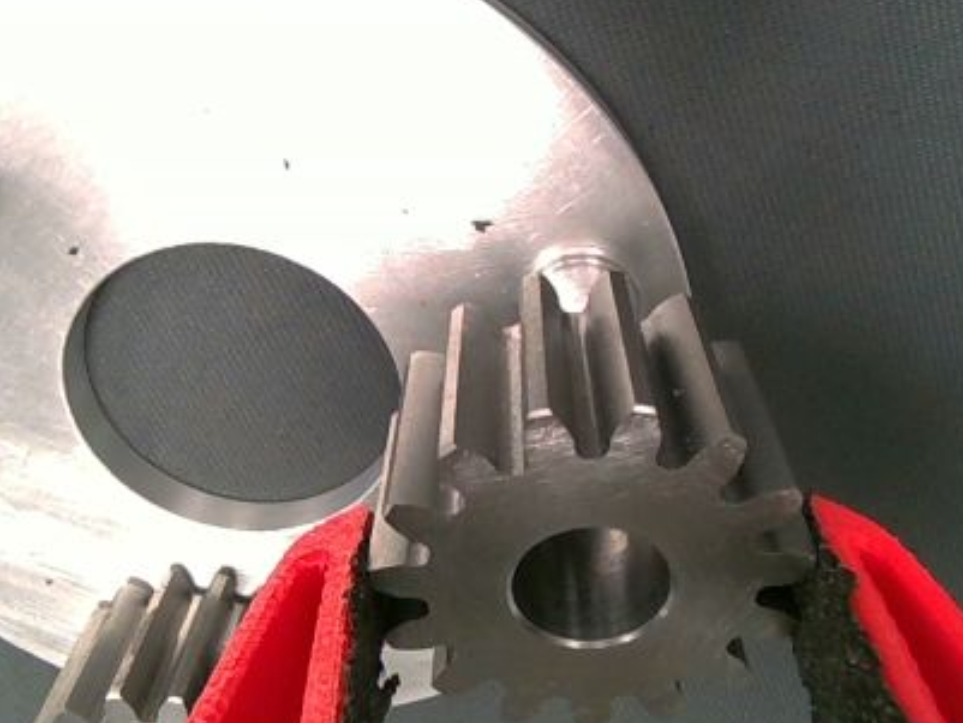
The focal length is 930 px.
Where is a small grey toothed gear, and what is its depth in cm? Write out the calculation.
Location: (630, 587)
Edge pixels: (535, 276), (619, 698)
Apparent size = √((619 - 535)² + (698 - 276)²) = 430 px
Real size ≈ 4.4 cm
Distance = focal length · real size / apparent size = 930 · 4.4 / 430 = 9.5 cm
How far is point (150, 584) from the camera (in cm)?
15.3
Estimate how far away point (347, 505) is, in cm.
14.8
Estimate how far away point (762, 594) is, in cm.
8.8
